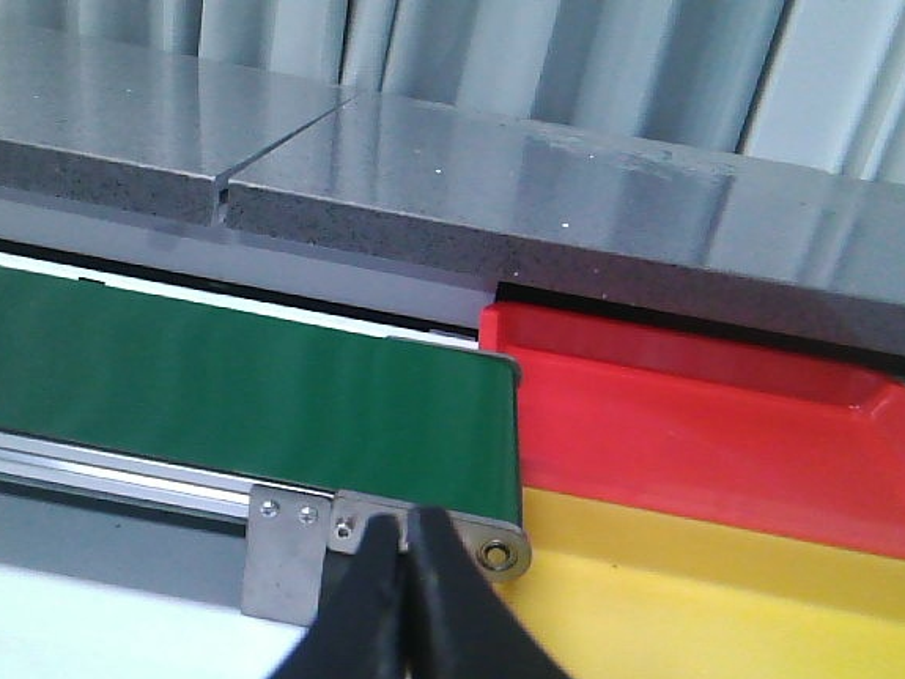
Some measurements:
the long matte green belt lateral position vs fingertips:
6 inches left
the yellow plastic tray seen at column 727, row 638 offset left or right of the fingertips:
6 inches right
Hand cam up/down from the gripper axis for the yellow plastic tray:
down
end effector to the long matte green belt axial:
10 inches
